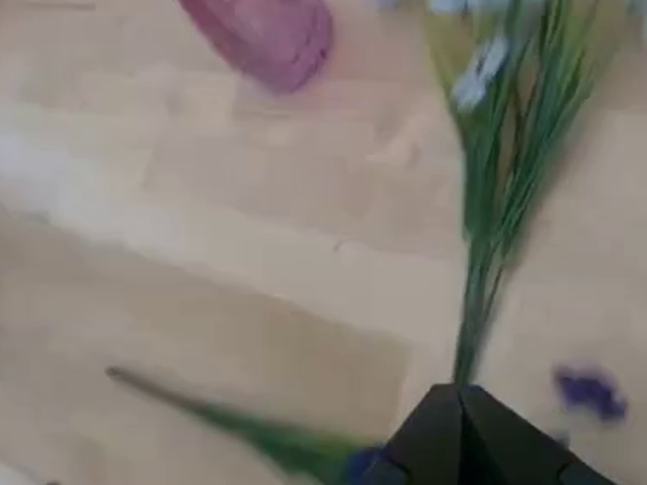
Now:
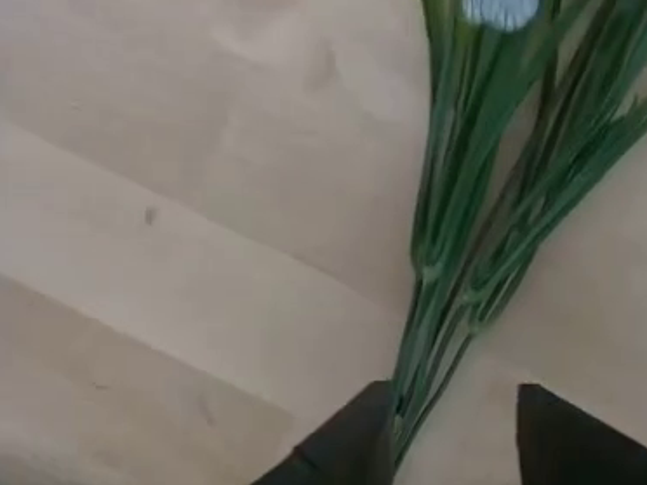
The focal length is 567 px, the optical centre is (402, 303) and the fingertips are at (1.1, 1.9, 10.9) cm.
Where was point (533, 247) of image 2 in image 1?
[524, 203]
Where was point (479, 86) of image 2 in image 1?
[480, 141]
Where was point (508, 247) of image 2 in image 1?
[509, 206]
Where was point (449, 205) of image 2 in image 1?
[477, 200]
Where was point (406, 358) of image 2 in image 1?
[469, 287]
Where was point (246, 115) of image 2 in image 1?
[381, 190]
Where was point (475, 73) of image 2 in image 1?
[474, 131]
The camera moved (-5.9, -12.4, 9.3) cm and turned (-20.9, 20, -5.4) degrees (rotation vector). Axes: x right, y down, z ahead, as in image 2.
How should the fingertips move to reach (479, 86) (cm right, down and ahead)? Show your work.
In image 1: (480, 141)
Lens distortion: small
With the camera's turn undone = (480, 141) rotated by (20.9, -20, 5.4) degrees = (303, -126)
Shift in y = -126 - 86 = -212 px
Pixels from centre = -126 - 303 = -429 px
Depth = (focal length · move down - pixels from centre · move ahead) / shift = (567 · (-12.4) - (-429) · 9.3) / (-212) = (-7030.8 - (-3989.7)) / (-212) = -3041.1 / (-212) = 14.3 cm
Right of the camera = (x - centre x) · depth / focal length = (479 - 402) · 14.3 / 567 = 1.9 cm
Down from the camera = (y - centre y) · depth / focal length = (86 - 303) · 14.3 / 567 = -5.5 cm
Offset = (right, down, depth) - fingertips = (1.9, -5.5, 14.3) - (1.1, 1.9, 10.9) = (0.8, -7.4, 3.4) cm
Would closing now pinch that exact spot? no
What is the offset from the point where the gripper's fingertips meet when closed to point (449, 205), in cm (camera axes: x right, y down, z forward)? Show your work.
In image 1: (477, 200)
Lens distortion: small
With the camera's turn undone = (477, 200) rotated by (20.9, -20, 5.4) degrees = (293, -46)
Shift in y = -46 - 205 = -251 px
Pixels from centre = -46 - 303 = -349 px
Depth = (focal length · move down - pixels from centre · move ahead) / shift = (567 · (-12.4) - (-349) · 9.3) / (-251) = (-7030.8 - (-3245.7)) / (-251) = -3785.1 / (-251) = 15.1 cm
Right of the camera = (x - centre x) · depth / focal length = (449 - 402) · 15.1 / 567 = 1.3 cm
Down from the camera = (y - centre y) · depth / focal length = (205 - 303) · 15.1 / 567 = -2.6 cm
Offset = (right, down, depth) - fingertips = (1.3, -2.6, 15.1) - (1.1, 1.9, 10.9) = (0.2, -4.5, 4.2) cm
Would closing now pinch that exact spot? no
